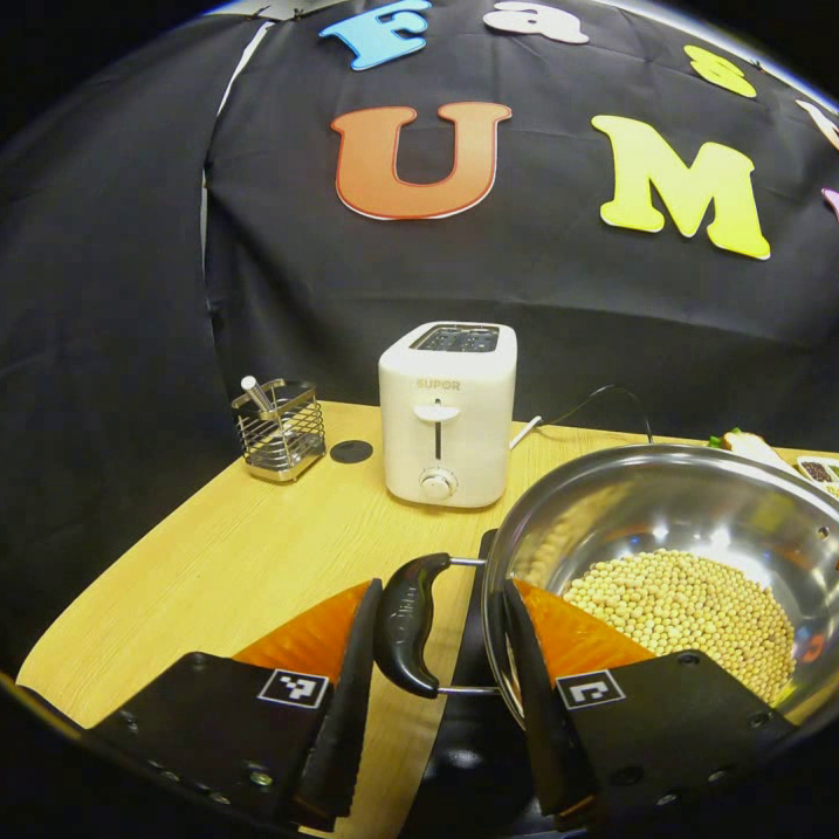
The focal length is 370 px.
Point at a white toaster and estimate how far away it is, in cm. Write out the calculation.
Location: (448, 366)
Opposite edges: (381, 409), (512, 417)
Apparent span = √((512 - 381)² + (417 - 409)²) = 131 px
Actual span ≈ 11.1 cm
Depth = focal length · actual span / apparent span = 370 · 11.1 / 131 = 31.4 cm
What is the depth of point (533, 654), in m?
0.09
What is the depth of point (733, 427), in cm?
56.6
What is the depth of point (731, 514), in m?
0.21
